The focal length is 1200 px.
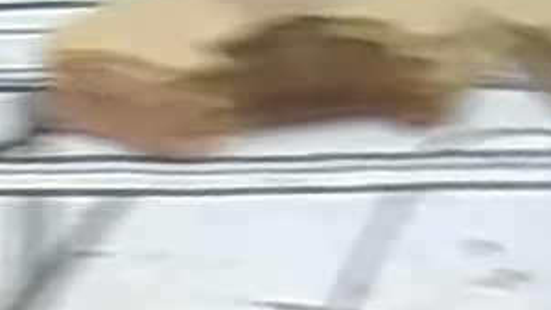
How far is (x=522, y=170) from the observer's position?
0.883 m

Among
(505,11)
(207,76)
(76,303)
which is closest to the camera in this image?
(76,303)

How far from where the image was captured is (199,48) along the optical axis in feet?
2.870

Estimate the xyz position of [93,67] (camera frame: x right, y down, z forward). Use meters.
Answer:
(-0.134, -0.064, 0.886)

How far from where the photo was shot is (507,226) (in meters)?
0.793

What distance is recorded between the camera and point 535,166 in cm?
89.7

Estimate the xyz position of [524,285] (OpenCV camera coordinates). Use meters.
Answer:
(0.152, 0.079, 0.735)

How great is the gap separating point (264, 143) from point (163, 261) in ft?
0.576

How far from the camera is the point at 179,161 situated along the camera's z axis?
849mm

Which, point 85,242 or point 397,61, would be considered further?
point 397,61

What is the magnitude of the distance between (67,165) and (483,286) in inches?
11.72

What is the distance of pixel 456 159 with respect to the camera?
0.890 meters

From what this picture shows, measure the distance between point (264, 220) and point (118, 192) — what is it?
0.099m

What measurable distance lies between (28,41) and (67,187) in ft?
0.779

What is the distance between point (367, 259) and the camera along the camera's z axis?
754 mm

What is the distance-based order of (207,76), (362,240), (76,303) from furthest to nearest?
(207,76) > (362,240) > (76,303)

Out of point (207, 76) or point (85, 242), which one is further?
point (207, 76)

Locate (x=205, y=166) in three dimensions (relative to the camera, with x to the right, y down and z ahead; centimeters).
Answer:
(-4.9, 0.8, 84.3)

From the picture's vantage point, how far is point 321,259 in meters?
0.752

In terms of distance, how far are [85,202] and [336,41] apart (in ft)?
0.777

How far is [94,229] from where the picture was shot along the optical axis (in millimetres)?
758

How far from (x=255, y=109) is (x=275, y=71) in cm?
3.2

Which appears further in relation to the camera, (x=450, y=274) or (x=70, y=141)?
(x=70, y=141)
